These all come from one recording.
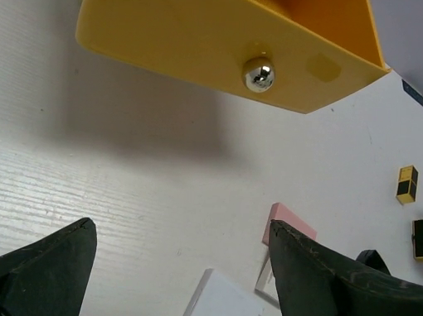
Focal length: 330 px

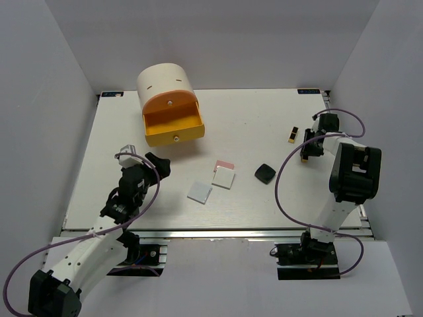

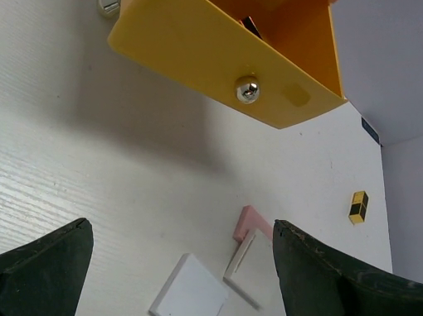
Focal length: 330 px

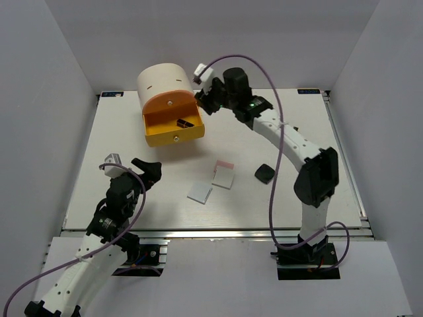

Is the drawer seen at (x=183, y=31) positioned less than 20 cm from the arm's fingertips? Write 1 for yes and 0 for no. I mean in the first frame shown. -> 1
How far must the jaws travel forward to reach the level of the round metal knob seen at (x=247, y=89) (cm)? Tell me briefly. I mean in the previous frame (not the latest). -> Around 15.5 cm to go.
